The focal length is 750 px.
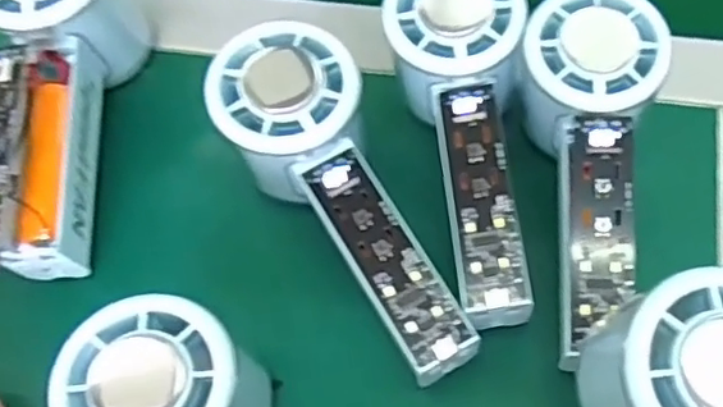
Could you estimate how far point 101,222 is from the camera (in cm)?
35.9

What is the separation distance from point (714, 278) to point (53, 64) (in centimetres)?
29.5

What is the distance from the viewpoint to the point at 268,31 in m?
0.31

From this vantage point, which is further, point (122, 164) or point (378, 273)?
point (122, 164)

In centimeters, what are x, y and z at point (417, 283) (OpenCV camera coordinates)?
(2.2, 3.0, 27.9)

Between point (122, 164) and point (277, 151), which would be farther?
point (122, 164)

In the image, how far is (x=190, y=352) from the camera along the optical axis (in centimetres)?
25.2

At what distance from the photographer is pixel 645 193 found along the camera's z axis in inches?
13.94

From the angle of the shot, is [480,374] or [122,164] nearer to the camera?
[480,374]

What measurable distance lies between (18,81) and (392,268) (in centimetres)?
16.7

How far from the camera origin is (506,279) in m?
0.28

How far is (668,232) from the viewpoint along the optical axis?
1.154ft

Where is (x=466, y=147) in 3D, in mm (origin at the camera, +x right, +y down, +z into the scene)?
(42, -22, 296)

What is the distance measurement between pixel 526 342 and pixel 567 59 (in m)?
0.11

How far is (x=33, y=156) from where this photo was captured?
339mm

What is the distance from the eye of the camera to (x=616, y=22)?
0.29 meters

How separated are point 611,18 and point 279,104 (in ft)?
0.44

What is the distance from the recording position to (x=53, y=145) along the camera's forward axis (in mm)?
336

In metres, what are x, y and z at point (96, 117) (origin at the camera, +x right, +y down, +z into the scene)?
(-0.114, -0.037, 0.360)

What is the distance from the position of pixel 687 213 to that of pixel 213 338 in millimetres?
232

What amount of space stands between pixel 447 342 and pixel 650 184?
151 mm
